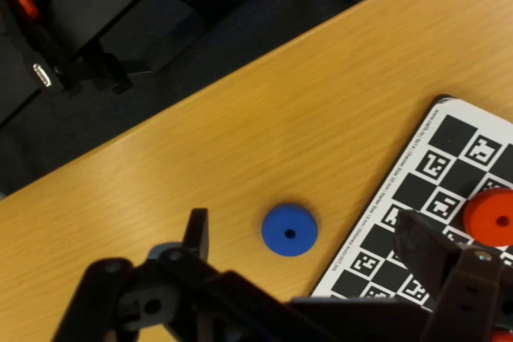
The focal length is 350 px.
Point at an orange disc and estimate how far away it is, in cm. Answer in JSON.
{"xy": [500, 209], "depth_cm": 20.7}
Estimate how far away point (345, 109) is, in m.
0.215
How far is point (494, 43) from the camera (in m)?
0.197
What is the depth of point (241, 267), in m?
0.260
